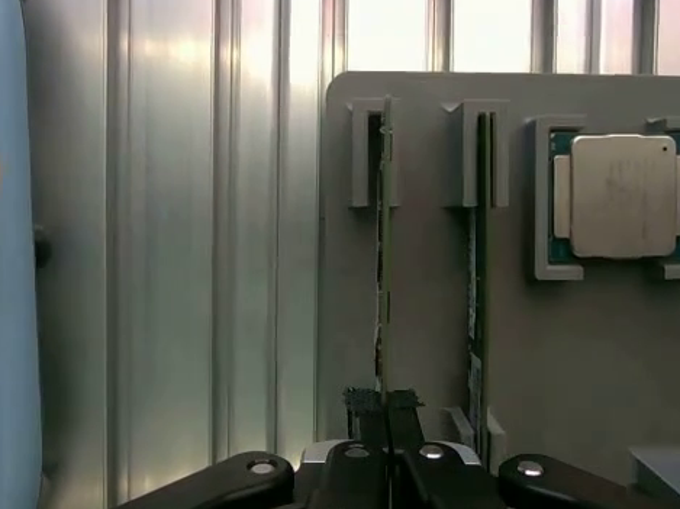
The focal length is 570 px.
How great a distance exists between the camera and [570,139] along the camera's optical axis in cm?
19.6

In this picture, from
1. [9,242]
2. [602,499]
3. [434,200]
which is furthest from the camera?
[434,200]

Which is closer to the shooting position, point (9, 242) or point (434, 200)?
point (9, 242)

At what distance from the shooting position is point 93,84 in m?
0.211

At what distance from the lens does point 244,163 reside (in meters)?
0.215

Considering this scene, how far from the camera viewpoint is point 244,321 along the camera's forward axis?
21.9 cm

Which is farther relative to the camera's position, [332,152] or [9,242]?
[332,152]

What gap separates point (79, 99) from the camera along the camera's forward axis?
0.693ft

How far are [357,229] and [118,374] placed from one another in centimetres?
10.7

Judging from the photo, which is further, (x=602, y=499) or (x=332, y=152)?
(x=332, y=152)

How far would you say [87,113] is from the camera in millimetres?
212

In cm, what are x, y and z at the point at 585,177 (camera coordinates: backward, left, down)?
(-19.4, -8.5, -2.7)

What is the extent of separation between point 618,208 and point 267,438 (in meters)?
0.154

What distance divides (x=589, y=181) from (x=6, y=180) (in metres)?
0.190

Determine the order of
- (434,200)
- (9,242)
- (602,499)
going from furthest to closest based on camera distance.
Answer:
(434,200) > (9,242) > (602,499)

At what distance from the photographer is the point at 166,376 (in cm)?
22.0

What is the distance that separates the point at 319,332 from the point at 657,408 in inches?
5.20

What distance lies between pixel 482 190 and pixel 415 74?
53 mm

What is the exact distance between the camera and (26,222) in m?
0.184

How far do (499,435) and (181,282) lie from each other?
12.6 cm

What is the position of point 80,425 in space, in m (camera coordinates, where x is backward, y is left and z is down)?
(-0.221, 0.098, 0.065)

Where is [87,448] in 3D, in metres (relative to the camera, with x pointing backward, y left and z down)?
(-0.221, 0.096, 0.074)

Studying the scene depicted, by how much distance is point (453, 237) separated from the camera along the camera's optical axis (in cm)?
20.9
